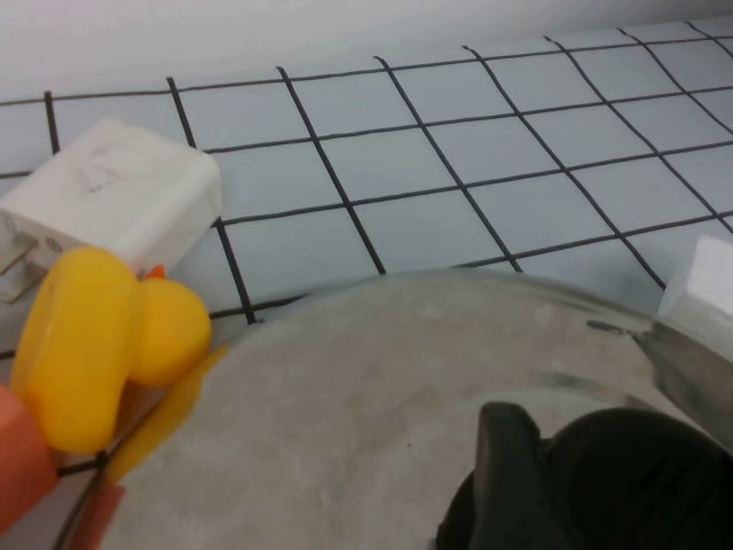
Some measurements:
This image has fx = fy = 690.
Please tell me whether pixel <464, 128> or the yellow toy duck @ <103, 343> is farther from the camera. Use a full sentence.
From the camera's viewpoint, the farther of pixel <464, 128> and the yellow toy duck @ <103, 343> is pixel <464, 128>.
Please tell me whether pixel <45, 374> or pixel <585, 18> is farther from the camera. Use a full sentence.
From the camera's viewpoint, the farther of pixel <45, 374> and pixel <585, 18> is pixel <585, 18>.
Please tell me whether pixel <159, 299> or pixel <597, 152> is farther from the camera. Use a full sentence.
From the camera's viewpoint, the farther of pixel <159, 299> and pixel <597, 152> is pixel <597, 152>.
Can you tell how far pixel <629, 165> is from the camera? Answer in a sentence.
The distance between the camera and pixel <629, 165> comes out to 13.4 inches.
